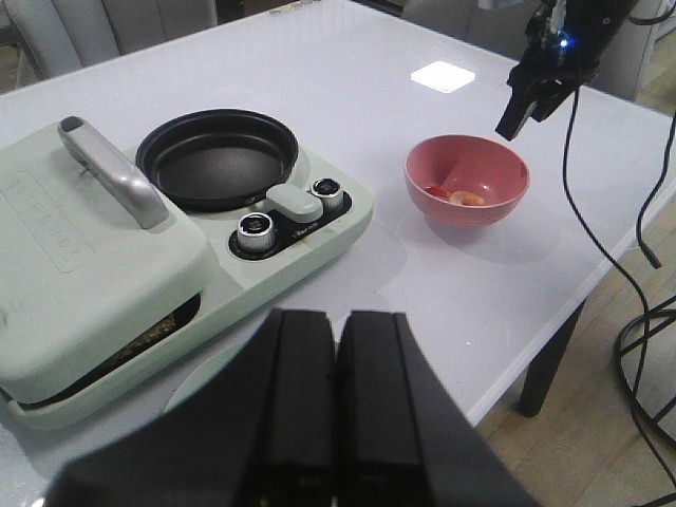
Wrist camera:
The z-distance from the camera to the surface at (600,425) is 125.7 cm.
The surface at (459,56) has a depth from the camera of 91.3 cm.
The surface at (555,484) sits 115.4 cm from the camera.
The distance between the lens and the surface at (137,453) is 6.5 cm.
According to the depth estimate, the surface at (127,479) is 6.0 cm from the camera.
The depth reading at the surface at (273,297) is 46.8 cm.
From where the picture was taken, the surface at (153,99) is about 78.5 cm away.
